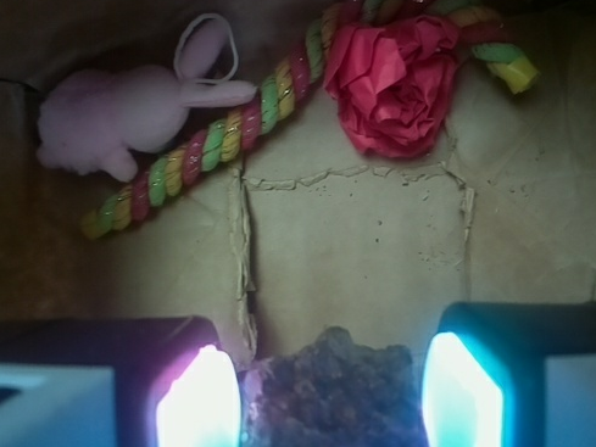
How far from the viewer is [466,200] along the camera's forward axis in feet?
0.604

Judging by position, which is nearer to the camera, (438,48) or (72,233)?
(438,48)

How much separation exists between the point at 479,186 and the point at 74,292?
0.691 feet

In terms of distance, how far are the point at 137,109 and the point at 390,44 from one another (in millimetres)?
106

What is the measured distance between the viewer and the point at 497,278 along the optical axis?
7.20 inches

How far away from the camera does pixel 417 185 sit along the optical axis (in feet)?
0.626

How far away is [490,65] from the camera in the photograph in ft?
0.525

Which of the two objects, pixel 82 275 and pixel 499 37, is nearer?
pixel 499 37

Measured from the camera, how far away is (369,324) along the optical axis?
0.191 meters

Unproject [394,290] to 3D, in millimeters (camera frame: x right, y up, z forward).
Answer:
(45, -32, 190)

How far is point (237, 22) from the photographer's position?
0.184 m

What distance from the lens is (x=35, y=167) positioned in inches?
7.62

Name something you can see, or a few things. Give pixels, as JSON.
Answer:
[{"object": "red flower", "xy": [394, 85]}, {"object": "rock", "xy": [327, 411]}]

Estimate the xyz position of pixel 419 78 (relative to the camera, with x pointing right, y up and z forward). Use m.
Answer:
(0.050, 0.059, 0.159)

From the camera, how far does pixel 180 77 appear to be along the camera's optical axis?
0.565ft

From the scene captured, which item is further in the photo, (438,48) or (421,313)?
(421,313)

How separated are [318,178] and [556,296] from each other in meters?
0.123

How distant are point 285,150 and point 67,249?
0.126 metres
